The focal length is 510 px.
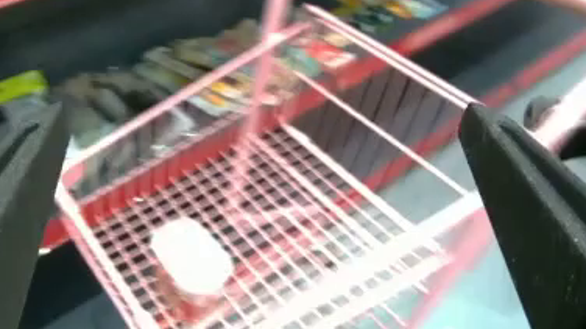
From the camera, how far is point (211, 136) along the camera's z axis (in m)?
0.913

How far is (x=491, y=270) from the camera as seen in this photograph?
4.414 ft

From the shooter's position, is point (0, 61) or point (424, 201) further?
point (424, 201)

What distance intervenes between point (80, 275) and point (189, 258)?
59.3cm

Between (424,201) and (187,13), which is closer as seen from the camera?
(187,13)

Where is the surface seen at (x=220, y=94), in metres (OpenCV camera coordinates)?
(-0.142, -0.132, 0.965)

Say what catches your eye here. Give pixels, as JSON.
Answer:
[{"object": "cart", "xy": [349, 201]}]

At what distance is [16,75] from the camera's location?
87.1 cm

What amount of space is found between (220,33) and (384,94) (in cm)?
39.8

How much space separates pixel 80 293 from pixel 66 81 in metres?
0.456

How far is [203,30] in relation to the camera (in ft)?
3.632

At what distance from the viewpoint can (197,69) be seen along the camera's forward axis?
3.307 feet

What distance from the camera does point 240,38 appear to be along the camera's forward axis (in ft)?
3.569

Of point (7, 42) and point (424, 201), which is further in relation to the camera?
point (424, 201)

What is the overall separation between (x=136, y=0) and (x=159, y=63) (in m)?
0.133

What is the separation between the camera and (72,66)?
937mm

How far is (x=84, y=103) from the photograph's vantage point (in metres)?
0.884

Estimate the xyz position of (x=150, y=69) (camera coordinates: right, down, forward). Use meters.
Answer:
(-0.291, -0.191, 1.004)
